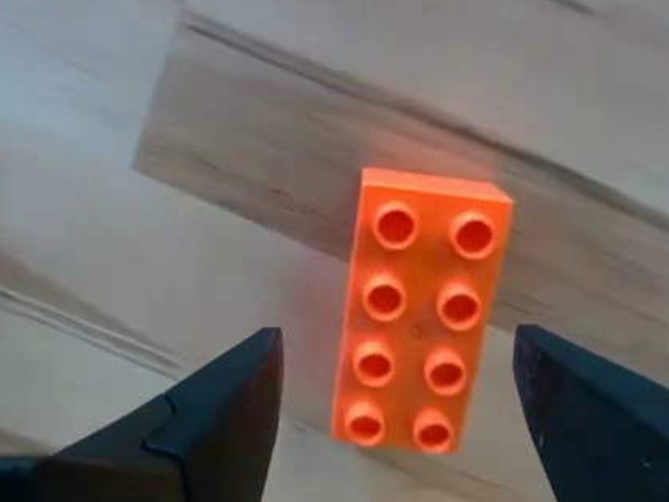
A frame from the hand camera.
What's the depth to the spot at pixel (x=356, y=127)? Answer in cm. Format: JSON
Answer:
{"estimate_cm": 12.3}
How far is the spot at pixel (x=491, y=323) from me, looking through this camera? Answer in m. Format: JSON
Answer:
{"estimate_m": 0.136}
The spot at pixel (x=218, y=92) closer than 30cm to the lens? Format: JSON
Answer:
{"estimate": true}
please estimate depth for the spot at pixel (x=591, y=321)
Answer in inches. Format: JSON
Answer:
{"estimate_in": 5.3}
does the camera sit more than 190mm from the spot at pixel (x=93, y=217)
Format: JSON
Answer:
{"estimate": false}
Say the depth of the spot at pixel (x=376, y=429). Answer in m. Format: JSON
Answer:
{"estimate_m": 0.117}
